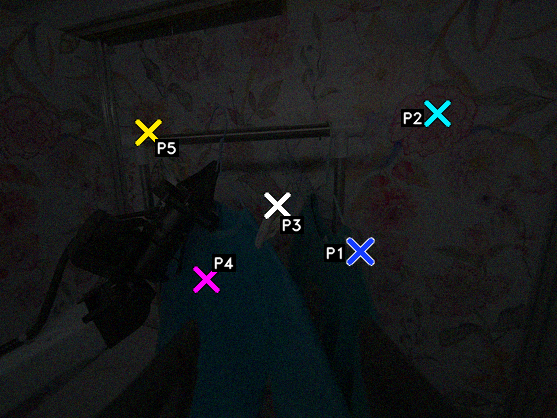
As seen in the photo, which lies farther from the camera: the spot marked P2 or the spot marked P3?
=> spot marked P3
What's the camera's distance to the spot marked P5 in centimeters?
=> 76.6
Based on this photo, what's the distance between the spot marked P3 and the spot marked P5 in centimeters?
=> 49.2
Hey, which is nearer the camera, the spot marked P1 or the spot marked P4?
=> spot marked P1
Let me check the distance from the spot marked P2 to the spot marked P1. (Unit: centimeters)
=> 44.2
